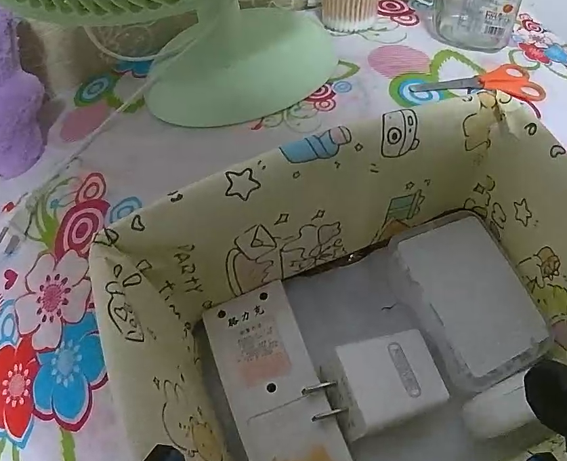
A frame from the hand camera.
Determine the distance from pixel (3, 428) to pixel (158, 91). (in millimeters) I get 284 mm.
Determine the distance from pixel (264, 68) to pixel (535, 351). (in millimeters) I get 284 mm.
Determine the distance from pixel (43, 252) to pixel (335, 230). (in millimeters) I get 225 mm.
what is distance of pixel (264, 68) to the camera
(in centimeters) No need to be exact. Somewhere near 33 cm.
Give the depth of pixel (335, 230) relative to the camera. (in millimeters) I'd estimate 196 mm.
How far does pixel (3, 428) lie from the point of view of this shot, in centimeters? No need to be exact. Somewhere near 21 cm.
